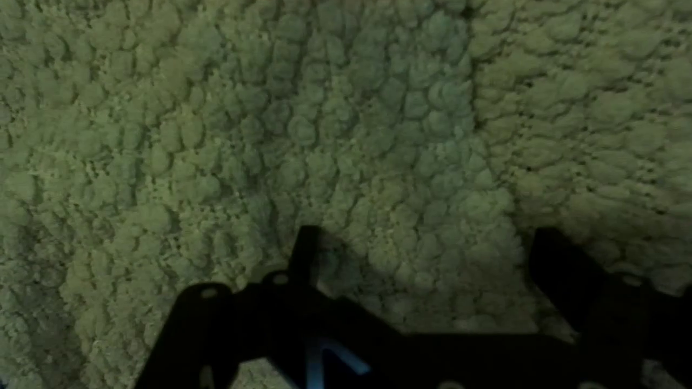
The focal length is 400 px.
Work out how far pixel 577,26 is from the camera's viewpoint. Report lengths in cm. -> 12.2
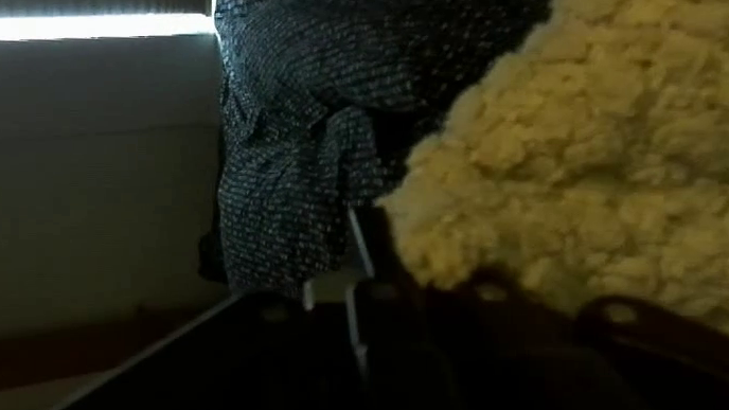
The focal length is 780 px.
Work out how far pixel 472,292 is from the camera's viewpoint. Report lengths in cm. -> 13.3
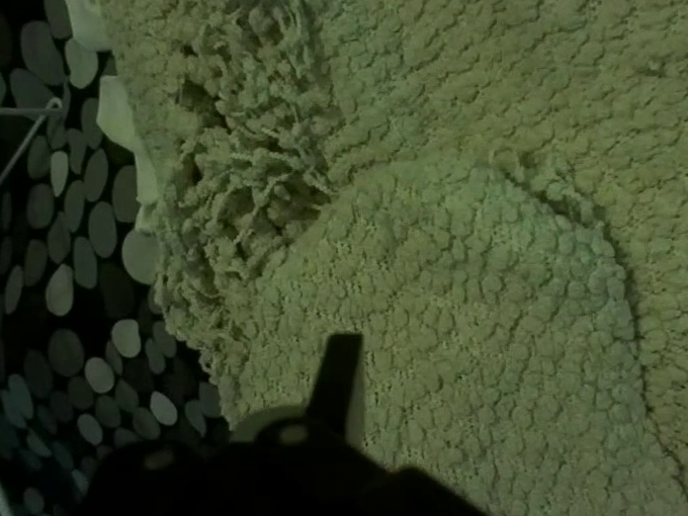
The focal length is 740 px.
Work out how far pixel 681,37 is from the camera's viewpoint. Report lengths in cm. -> 32.8
